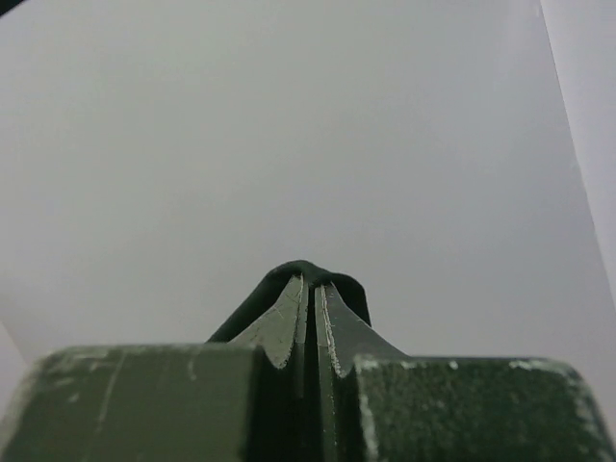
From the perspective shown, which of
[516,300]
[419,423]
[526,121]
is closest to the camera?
[419,423]

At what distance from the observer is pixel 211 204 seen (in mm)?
670

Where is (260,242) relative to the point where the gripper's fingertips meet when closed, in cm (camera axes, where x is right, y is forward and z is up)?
(-9.7, 52.4, 0.9)

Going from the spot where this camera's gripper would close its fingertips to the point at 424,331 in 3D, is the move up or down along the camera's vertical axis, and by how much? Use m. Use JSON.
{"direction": "down", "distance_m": 0.151}

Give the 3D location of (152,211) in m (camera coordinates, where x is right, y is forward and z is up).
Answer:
(-0.298, 0.689, 0.047)

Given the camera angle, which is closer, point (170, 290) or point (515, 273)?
point (515, 273)

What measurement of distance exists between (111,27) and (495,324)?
2.776 feet

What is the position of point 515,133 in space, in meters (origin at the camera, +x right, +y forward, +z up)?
(0.309, 0.582, 0.161)

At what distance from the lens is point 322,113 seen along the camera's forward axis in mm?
612

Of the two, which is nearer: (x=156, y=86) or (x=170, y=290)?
(x=156, y=86)

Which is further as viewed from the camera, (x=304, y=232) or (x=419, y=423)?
(x=304, y=232)

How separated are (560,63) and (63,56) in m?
0.838

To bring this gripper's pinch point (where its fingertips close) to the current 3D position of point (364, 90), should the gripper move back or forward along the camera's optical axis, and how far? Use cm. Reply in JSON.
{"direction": "forward", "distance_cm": 44.6}

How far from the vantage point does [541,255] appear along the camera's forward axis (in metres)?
0.616

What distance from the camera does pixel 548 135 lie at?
0.576 metres

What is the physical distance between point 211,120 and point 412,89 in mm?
333

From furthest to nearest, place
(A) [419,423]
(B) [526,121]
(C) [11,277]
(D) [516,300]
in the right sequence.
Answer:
(C) [11,277], (D) [516,300], (B) [526,121], (A) [419,423]

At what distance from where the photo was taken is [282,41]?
0.598 meters

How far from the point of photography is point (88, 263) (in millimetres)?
736

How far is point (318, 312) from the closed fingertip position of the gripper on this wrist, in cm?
4.6

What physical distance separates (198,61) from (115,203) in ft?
0.986

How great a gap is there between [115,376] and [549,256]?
2.320ft

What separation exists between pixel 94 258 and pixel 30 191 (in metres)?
0.187

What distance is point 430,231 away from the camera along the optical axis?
632 millimetres

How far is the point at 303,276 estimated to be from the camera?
0.460 feet

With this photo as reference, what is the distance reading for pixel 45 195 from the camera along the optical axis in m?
0.728

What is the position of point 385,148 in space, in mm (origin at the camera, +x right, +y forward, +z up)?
(112, 610, 142)
